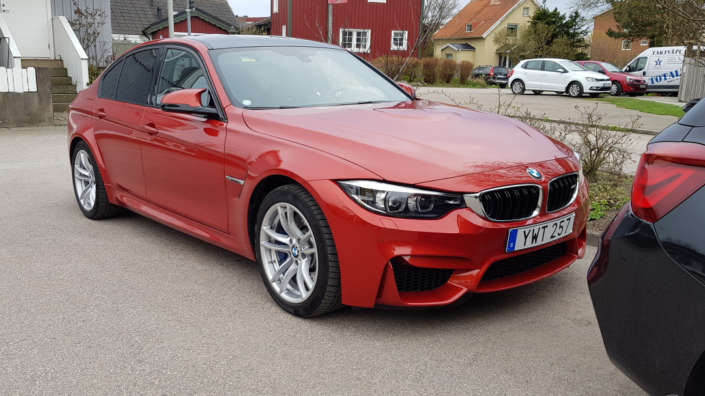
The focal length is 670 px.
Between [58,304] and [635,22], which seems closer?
[58,304]

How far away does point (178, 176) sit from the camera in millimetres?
4617

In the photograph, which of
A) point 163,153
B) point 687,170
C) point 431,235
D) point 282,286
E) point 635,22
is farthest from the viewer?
point 635,22

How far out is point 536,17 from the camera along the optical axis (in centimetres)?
5248

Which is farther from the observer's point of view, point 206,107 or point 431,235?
point 206,107

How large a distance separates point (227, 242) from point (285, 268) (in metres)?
0.57

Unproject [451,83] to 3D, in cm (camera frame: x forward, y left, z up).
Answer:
(3606, -528, 608)

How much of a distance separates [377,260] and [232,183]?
3.93 feet

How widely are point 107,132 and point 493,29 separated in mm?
68738

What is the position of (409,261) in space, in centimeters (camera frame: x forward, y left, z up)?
(331, -28, -31)

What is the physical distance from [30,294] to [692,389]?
3694 millimetres

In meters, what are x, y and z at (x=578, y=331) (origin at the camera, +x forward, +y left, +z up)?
(3.73, -1.24, -0.74)

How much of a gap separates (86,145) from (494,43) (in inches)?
2604

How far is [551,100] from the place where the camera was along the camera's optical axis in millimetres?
24197

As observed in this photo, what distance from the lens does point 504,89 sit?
3469 cm

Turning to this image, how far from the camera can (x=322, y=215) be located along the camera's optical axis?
3.53 m

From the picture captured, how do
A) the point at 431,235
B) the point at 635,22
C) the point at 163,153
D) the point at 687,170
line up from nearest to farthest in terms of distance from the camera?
the point at 687,170 → the point at 431,235 → the point at 163,153 → the point at 635,22

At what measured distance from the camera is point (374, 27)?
142 feet

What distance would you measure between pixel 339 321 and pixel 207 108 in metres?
1.61

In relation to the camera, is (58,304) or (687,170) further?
(58,304)

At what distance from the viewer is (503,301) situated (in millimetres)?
4118

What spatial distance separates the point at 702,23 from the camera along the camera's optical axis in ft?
22.6

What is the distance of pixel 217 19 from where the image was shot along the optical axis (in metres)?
41.1
